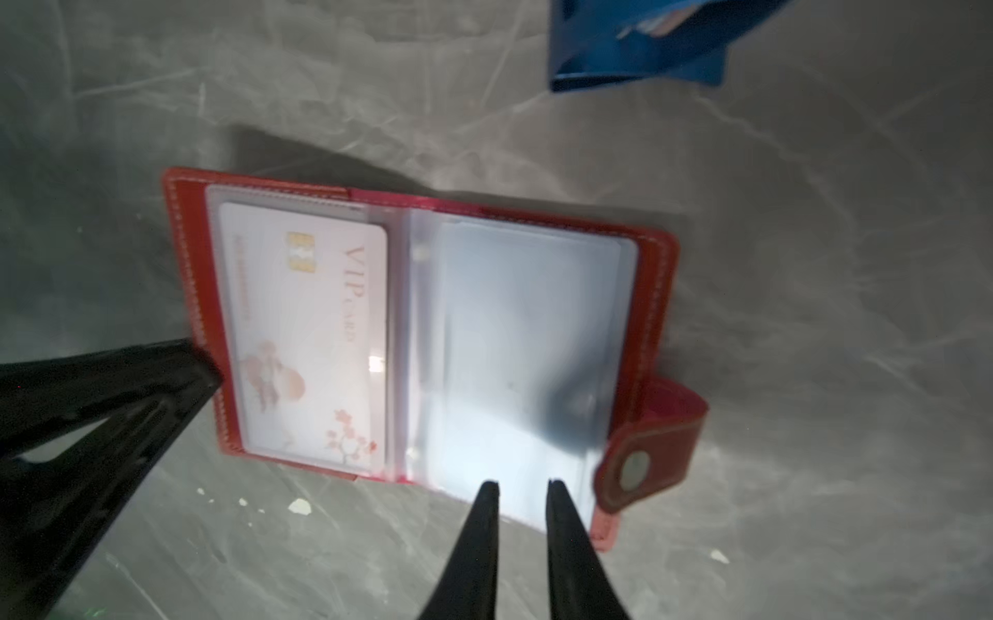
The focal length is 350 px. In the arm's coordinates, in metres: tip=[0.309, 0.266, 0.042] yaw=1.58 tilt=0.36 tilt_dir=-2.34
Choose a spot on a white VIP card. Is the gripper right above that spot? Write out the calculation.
White VIP card: at (301, 274)
Spot straight below the gripper: (526, 452)
Offset right in the picture ≈ -0.071 m
Offset up in the picture ≈ 0.054 m
Picture right, in the arm's axes = (cos(yaw), sin(yaw)) = (cos(1.58), sin(1.58)) = (-0.009, 1.000)
Picture up, in the arm's axes = (-sin(yaw), cos(yaw)) = (-1.000, -0.009)
Move = offset right × picture right + offset up × picture up = -0.071 × (-0.009, 1.000) + 0.054 × (-1.000, -0.009) = (-0.053, -0.071) m
New position = tip + move = (0.309, 0.266) + (-0.053, -0.071) = (0.256, 0.195) m
Distance to move = √((-0.053)² + (-0.071)²) = 0.089 m
Lined up (within 0.02 m)? 0.089 ≥ 0.02, so no
